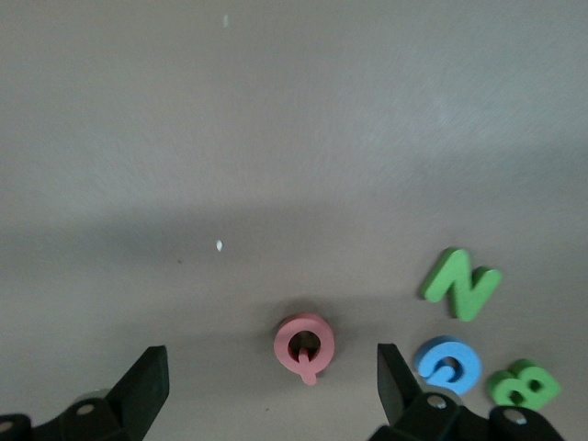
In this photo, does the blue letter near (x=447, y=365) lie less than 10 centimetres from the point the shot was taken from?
No.
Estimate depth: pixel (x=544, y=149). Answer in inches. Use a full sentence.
Relative to the camera, pixel (x=544, y=149) sits at a depth of 7.2 inches.
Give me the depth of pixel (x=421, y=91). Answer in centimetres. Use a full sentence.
From the viewpoint of this photo, pixel (x=421, y=91) is 18.3 centimetres away.
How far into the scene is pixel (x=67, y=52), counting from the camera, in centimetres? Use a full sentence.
Pixel (x=67, y=52) is at a depth of 18.9 centimetres.
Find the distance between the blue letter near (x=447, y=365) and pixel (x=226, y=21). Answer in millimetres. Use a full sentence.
The blue letter near (x=447, y=365) and pixel (x=226, y=21) sit about 219 millimetres from each other.
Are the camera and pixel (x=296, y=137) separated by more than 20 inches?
No.
